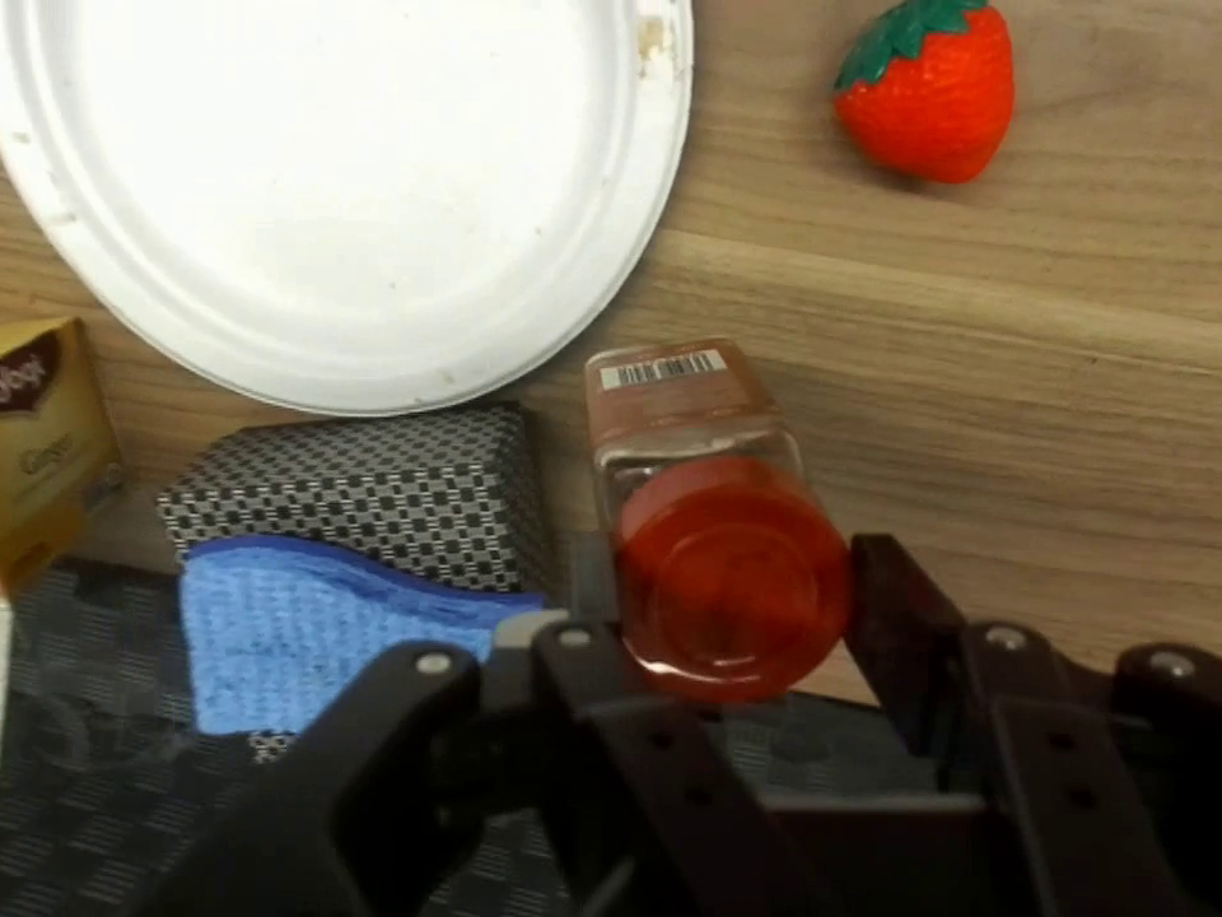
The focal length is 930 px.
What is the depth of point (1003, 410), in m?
0.315
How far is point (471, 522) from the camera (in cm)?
28.7
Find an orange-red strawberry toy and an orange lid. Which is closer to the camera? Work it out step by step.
Orange-red strawberry toy: pixel (926, 74), depth ≈ 23.7 cm
Orange lid: pixel (733, 555), depth ≈ 15.6 cm
Compare the depths: 15.6 < 23.7
Closer to the camera: orange lid
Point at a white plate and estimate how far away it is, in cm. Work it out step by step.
Pixel: (343, 182)
Edges: (28, 207), (662, 207)
Size in pixels = 662 - 28 = 634 px
Actual size ≈ 20.3 cm
Distance = focal length · actual size / size in pixels = 930 · 20.3 / 634 = 29.8 cm
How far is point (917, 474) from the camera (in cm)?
32.8
